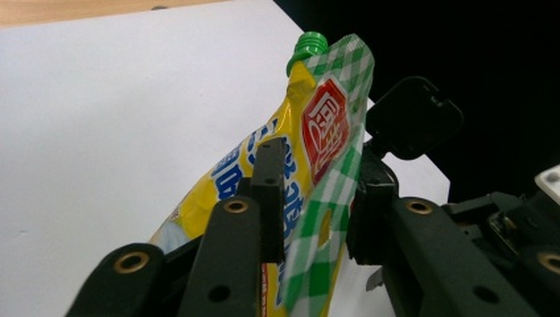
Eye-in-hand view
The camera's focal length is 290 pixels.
Check whether the distance from the camera to pixel (77, 111) is below 10 centimetres.
Answer:
No
What's the depth to pixel (50, 103) (centimeters)? Roughly is fine.
Answer:
23
dist pixel (169, 128) to pixel (266, 105) (centimeters)? Roughly is fine.
Answer:
14
Which sits closer to the camera, pixel (169, 128) or pixel (283, 78), in this frame?
Answer:
pixel (169, 128)
Is distance camera to pixel (180, 60) smaller than 10 centimetres?
Answer:
No
